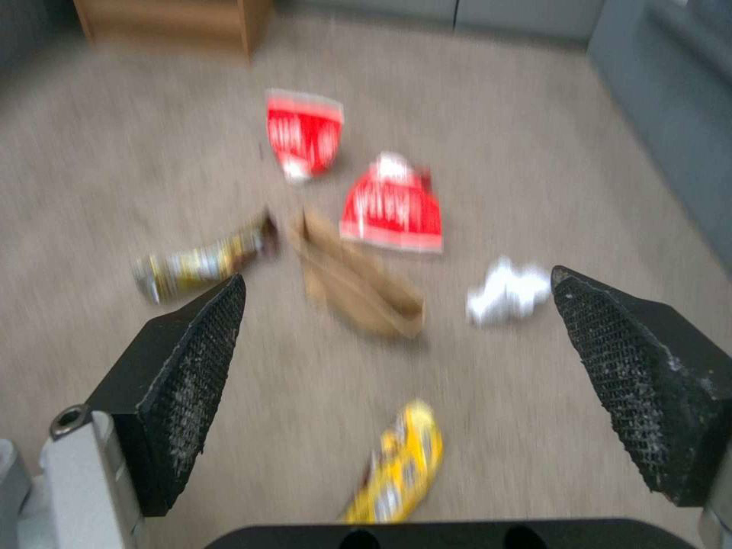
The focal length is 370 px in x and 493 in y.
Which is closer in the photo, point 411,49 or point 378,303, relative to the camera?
point 378,303

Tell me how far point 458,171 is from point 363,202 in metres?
0.177

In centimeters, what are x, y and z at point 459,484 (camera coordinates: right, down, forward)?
(8.6, 14.8, 34.2)

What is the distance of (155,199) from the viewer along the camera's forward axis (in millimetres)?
494

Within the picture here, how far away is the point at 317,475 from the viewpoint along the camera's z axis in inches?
13.13

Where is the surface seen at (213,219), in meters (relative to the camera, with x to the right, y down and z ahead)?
(-0.200, -0.052, 0.486)

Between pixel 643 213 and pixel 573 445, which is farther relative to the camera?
pixel 643 213

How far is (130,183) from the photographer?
0.503m

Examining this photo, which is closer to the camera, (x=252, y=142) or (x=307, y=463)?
(x=307, y=463)

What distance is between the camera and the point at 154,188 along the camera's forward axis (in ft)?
1.652

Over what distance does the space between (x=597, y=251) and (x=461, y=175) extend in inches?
7.95

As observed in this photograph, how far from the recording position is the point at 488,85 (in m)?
0.704

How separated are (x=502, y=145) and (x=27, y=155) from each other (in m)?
0.701

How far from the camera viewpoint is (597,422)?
0.378 m

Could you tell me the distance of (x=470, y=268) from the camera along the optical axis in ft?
1.542

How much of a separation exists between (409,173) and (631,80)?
532 millimetres

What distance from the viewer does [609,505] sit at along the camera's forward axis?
1.110 feet

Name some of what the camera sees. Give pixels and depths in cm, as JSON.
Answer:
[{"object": "dark wrapper", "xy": [203, 260], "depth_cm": 41.5}, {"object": "tan paper bag", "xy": [354, 277], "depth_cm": 40.3}, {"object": "yellow wrapper", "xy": [400, 466], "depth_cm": 32.1}, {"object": "white tissue scrap", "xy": [507, 290], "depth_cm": 42.3}]
